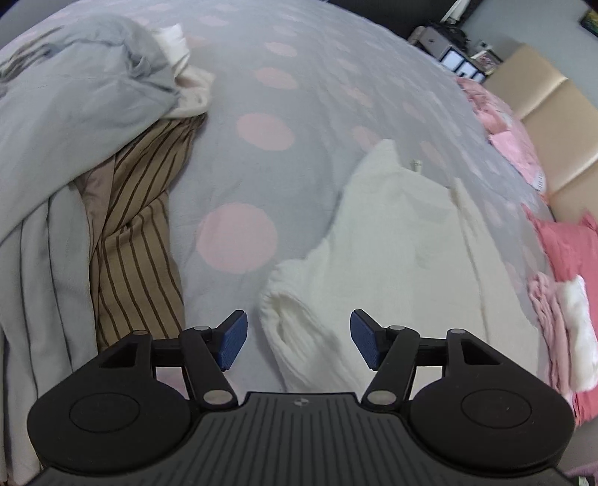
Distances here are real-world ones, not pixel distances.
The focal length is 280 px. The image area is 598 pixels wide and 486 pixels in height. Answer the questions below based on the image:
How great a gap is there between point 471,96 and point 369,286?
1275 millimetres

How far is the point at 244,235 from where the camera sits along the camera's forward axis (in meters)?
0.245

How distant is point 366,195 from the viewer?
328 millimetres

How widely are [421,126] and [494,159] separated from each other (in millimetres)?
402

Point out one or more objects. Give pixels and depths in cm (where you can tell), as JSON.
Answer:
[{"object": "beige headboard", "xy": [553, 123]}, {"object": "grey garment", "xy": [75, 112]}, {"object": "brown striped garment", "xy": [138, 239], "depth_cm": 18.5}]

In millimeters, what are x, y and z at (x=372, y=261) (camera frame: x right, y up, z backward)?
(75, -12, -284)

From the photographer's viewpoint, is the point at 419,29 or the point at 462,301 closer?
the point at 462,301

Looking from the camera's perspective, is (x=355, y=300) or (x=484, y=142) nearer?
(x=355, y=300)

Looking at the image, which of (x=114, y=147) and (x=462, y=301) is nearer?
(x=114, y=147)

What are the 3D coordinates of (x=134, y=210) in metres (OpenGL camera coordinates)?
(-0.128, 0.030, -0.186)

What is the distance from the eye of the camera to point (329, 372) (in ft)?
0.670

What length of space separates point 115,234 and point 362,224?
0.239m

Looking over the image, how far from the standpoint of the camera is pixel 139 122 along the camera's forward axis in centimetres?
18.0

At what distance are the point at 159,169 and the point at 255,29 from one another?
0.500m

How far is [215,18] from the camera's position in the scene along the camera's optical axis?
451 mm

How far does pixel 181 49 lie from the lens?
224mm

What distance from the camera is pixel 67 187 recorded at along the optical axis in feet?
0.448

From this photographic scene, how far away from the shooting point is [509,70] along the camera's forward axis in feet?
3.407
